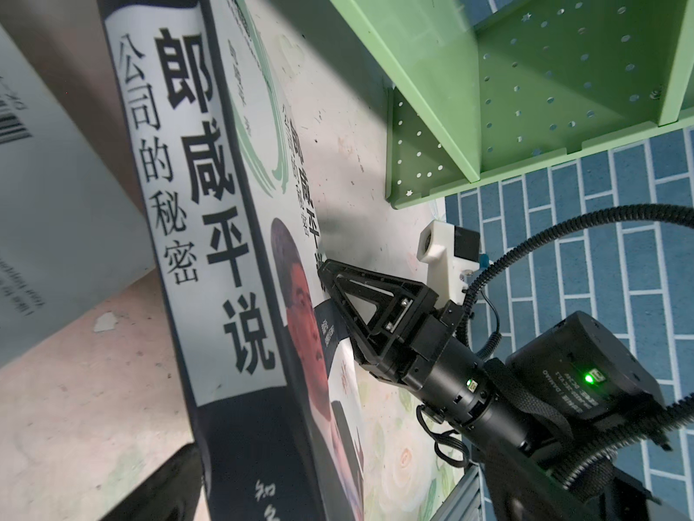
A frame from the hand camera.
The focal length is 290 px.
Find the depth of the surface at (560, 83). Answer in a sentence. Along the camera's viewing axis, the surface at (560, 83) is 32.3 cm out.
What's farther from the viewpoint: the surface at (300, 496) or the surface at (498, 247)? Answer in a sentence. Of the surface at (300, 496) and the surface at (498, 247), the one with the larger depth is the surface at (498, 247).
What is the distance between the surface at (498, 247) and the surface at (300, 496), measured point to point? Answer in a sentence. The real-world distance between the surface at (498, 247) and the surface at (300, 496) is approximately 61.4 cm.
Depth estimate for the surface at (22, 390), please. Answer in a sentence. From the viewpoint of this photo, the surface at (22, 390) is 13.9 cm away.
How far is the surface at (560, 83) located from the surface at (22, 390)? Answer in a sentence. Taking depth into account, the surface at (560, 83) and the surface at (22, 390) are 48.5 cm apart.
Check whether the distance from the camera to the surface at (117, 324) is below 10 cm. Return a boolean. False
